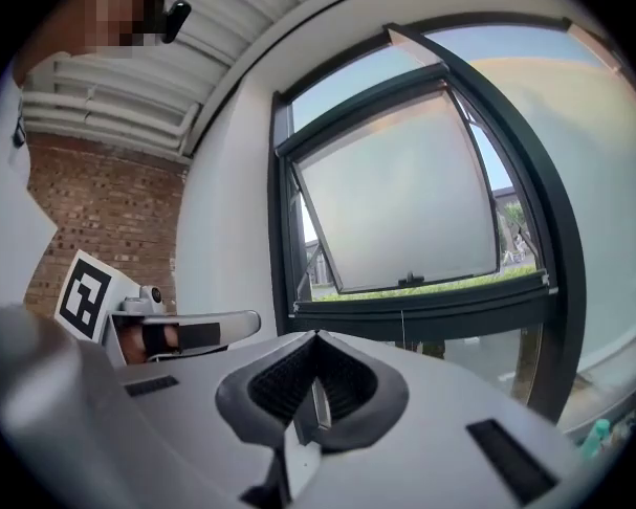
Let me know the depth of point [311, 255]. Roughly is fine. 0.80 m
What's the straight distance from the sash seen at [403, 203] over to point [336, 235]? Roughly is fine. 0.36 m
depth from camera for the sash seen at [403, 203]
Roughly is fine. 0.63 m
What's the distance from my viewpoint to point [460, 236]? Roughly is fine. 0.53 m
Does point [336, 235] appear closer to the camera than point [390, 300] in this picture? no
